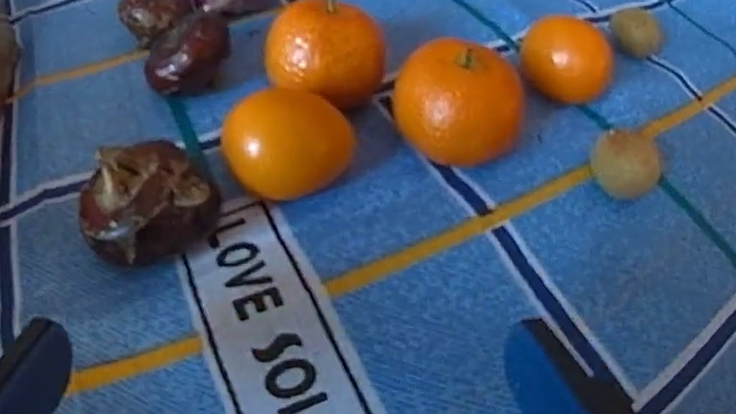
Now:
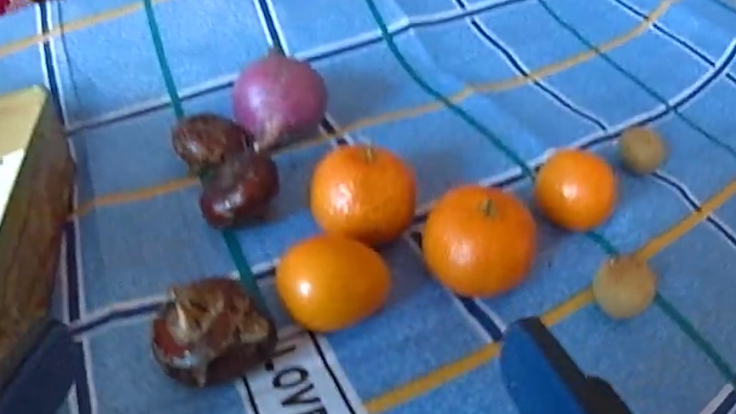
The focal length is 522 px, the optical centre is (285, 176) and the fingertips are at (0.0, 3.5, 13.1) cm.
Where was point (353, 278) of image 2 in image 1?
[310, 138]
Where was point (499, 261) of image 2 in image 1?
[482, 122]
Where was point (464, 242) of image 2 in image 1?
[440, 96]
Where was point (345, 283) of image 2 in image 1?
[301, 142]
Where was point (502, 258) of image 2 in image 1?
[485, 118]
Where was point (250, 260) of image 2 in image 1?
[197, 128]
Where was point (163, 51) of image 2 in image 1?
out of view
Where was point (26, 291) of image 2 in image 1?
out of view
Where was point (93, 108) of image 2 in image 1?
out of view
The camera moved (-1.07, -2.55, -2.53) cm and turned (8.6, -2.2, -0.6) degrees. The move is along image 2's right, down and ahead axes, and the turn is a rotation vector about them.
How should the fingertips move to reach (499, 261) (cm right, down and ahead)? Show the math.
Match in image 1: (482, 122)
Lens distortion: too large to triangulate
Depth ~ 18.1 cm
Right of the camera ~ 8.0 cm
Down from the camera ~ 3.2 cm
From the fingertips = (right, down, depth) - fingertips = (8.0, 3.2, 18.1) - (0.0, 3.5, 13.1) = (8.0, -0.3, 5.0) cm
Between the fingers? no
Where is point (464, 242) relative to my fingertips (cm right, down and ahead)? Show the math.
Match in image 1: (440, 96)
Lens distortion: too large to triangulate
Depth ~ 18.5 cm
Right of the camera ~ 6.7 cm
Down from the camera ~ 2.4 cm
From the fingertips = (right, down, depth) - fingertips = (6.7, 2.4, 18.5) - (0.0, 3.5, 13.1) = (6.7, -1.1, 5.4) cm
Between the fingers? no
